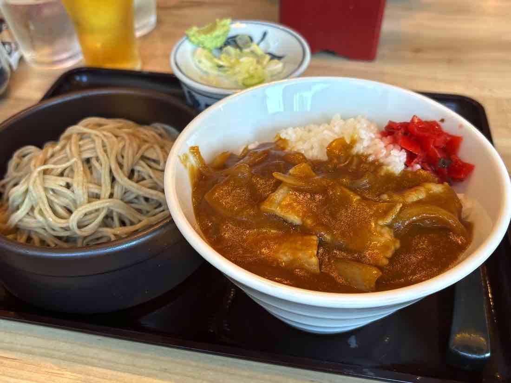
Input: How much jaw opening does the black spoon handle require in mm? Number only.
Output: 17
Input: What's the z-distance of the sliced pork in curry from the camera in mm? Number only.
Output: 327
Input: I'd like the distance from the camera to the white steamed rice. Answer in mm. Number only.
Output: 383
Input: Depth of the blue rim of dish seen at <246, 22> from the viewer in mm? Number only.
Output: 514
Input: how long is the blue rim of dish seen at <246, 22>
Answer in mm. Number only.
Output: 92
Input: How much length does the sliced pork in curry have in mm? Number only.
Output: 131
